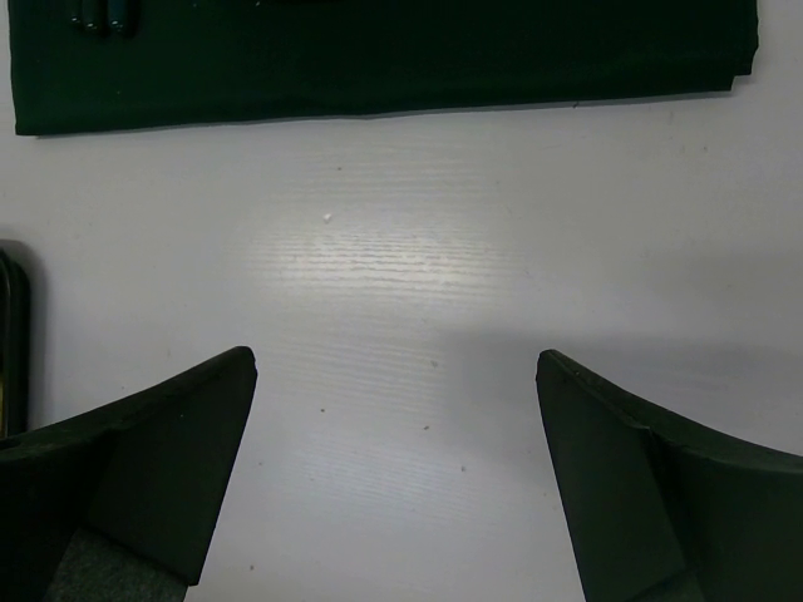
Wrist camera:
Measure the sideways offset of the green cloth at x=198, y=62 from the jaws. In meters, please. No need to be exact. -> left: 0.13 m
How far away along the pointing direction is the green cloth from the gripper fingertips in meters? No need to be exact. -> 0.23 m
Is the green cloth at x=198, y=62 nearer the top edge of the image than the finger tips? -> yes
